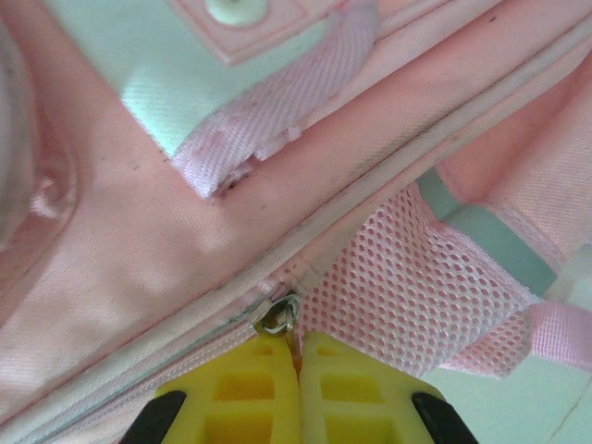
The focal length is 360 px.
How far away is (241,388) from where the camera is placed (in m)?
0.07

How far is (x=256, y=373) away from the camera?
0.236 feet

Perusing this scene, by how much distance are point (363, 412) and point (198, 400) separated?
1.09 inches

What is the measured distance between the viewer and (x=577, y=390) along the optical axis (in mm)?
176

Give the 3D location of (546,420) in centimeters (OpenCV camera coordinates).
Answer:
(12.3, 9.7, 17.6)

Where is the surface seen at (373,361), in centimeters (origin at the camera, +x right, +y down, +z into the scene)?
(1.6, 2.9, 7.5)

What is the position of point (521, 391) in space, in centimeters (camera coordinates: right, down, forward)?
(11.1, 8.3, 17.6)

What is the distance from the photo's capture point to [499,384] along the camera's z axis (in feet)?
0.58

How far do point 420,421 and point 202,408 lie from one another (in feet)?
0.12

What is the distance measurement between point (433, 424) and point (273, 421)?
2.5 cm

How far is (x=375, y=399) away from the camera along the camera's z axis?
67 mm

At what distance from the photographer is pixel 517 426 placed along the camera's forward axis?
0.18 meters

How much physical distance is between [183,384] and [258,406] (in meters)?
0.02

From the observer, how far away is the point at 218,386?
0.07 metres

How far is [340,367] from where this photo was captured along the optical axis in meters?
0.07

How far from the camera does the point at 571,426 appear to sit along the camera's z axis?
0.577 ft
